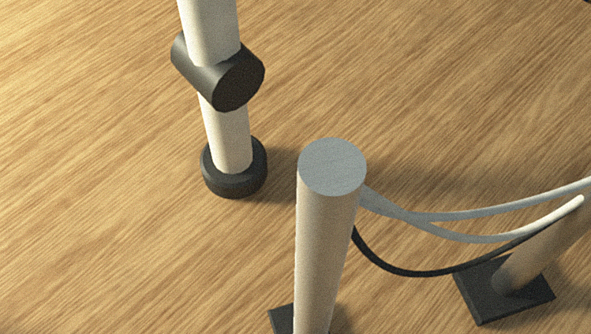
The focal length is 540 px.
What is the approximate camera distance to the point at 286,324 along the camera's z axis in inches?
21.52

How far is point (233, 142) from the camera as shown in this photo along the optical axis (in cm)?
55.9

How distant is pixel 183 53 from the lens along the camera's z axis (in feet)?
1.55

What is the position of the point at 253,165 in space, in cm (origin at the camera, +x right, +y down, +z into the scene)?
(-4.8, -0.2, 61.9)

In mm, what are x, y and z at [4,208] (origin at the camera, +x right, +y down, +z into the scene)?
(-338, 48, 626)

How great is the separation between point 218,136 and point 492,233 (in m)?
0.32

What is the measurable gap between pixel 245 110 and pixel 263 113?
0.16m

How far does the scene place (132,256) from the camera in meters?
0.60

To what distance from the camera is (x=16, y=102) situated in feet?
2.32

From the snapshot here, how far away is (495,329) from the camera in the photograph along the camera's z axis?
1.843ft

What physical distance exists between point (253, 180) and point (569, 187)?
33.6cm

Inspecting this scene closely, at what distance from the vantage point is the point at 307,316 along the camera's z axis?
0.38 metres

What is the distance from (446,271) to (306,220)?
23.1 cm

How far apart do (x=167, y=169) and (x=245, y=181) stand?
109mm

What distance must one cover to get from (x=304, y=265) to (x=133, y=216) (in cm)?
37.2

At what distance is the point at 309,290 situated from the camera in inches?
13.17

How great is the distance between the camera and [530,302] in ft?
1.84

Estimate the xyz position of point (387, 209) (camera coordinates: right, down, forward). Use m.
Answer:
(0.048, 0.022, 0.287)
